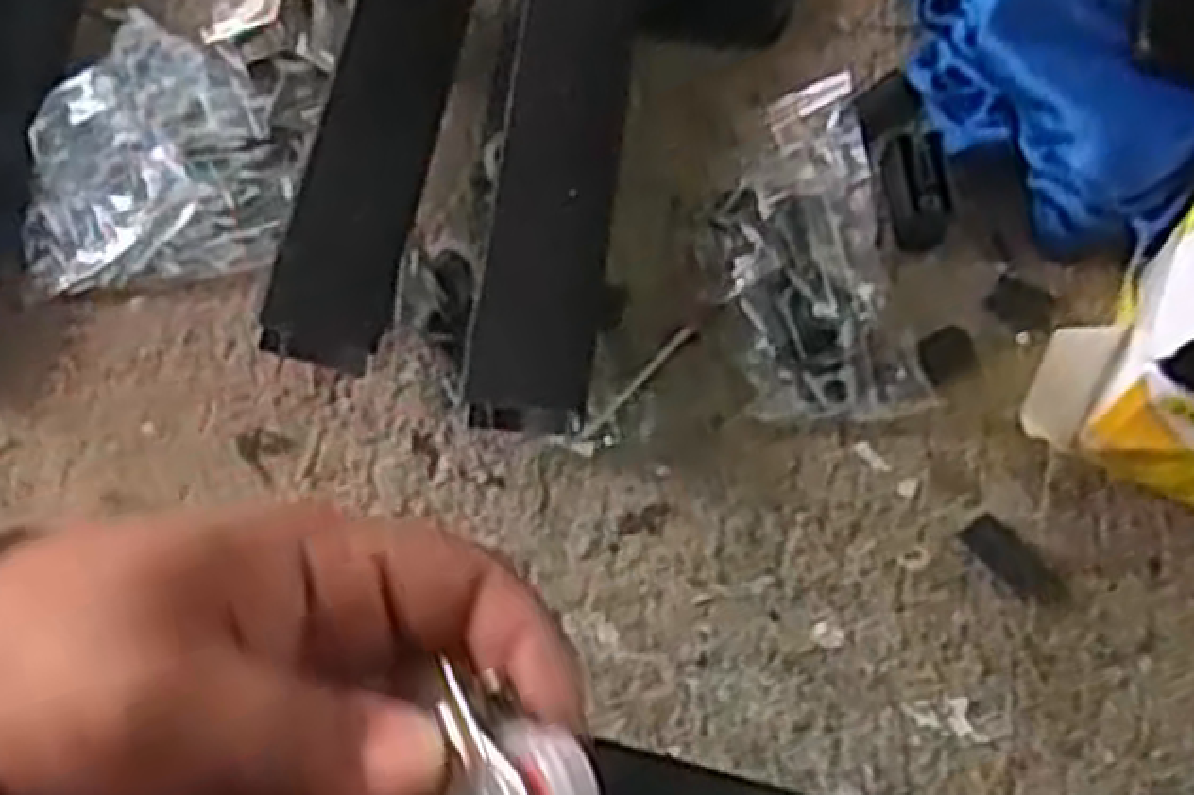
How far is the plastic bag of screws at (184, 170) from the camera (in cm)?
63.2
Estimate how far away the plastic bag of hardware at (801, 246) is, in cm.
60.7
